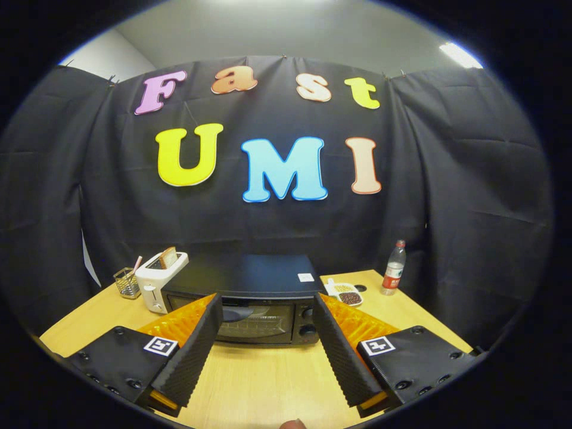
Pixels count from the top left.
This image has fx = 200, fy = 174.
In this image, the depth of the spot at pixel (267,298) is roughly 12.2 inches.
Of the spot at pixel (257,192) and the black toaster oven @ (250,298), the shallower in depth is the black toaster oven @ (250,298).
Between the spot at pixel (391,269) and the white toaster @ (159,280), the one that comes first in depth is the white toaster @ (159,280).
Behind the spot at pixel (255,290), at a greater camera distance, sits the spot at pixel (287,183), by 19.2 inches.
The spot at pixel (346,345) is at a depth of 2.8 inches.
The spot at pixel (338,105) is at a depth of 34.3 inches.
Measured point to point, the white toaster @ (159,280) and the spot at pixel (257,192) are 21.6 inches apart.
